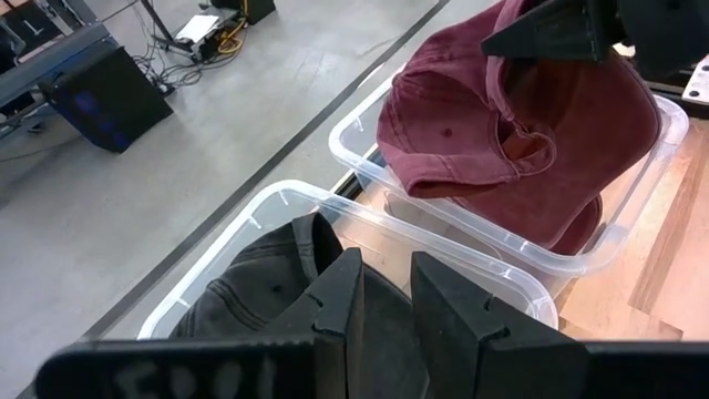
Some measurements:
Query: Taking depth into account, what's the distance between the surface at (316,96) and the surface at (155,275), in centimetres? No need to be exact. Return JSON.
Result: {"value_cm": 134}
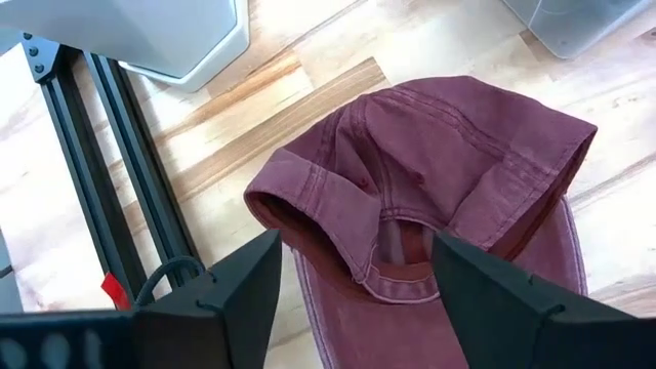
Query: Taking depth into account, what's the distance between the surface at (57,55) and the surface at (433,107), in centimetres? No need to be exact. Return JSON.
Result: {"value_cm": 35}
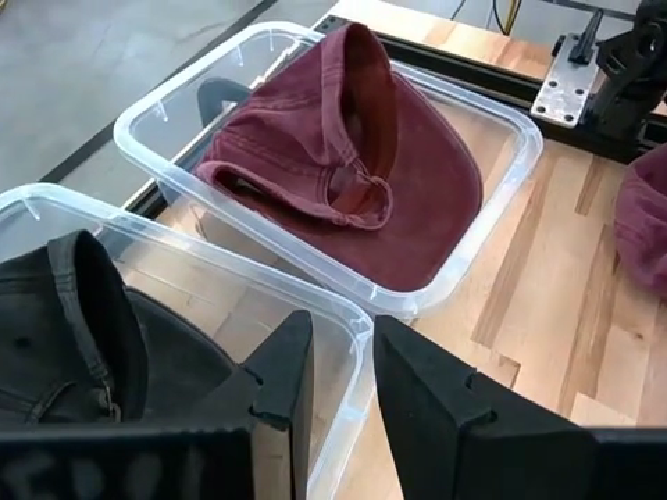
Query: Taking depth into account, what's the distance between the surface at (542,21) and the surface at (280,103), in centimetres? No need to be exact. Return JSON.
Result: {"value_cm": 257}
